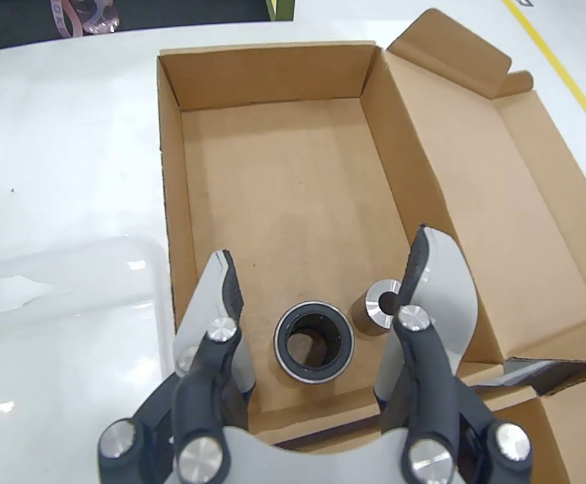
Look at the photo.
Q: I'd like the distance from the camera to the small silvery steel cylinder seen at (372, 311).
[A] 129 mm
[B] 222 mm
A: [B] 222 mm
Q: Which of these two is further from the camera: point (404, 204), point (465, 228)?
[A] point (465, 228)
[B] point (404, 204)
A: [B] point (404, 204)
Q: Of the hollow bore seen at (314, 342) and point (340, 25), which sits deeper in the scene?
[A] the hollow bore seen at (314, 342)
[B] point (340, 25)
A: [B] point (340, 25)
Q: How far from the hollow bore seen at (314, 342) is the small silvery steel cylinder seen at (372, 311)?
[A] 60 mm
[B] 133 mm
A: [A] 60 mm
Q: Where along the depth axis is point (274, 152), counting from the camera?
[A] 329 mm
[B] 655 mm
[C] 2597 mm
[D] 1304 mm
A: [A] 329 mm
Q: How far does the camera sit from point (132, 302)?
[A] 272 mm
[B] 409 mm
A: [A] 272 mm
